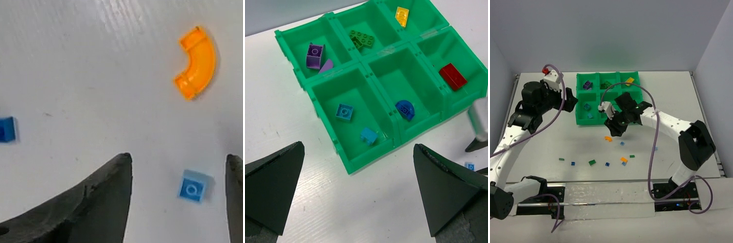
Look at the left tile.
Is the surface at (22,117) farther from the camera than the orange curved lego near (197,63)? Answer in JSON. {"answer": true}
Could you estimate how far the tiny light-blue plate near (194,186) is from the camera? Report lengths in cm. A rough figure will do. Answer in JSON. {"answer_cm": 23}
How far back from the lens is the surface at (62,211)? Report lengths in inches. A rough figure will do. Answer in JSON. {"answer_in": 4}
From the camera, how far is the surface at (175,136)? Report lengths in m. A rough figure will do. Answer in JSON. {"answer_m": 0.24}
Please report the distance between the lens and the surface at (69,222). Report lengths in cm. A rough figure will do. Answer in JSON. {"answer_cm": 8}
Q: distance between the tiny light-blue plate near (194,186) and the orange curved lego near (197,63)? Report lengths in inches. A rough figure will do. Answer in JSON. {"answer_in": 3}
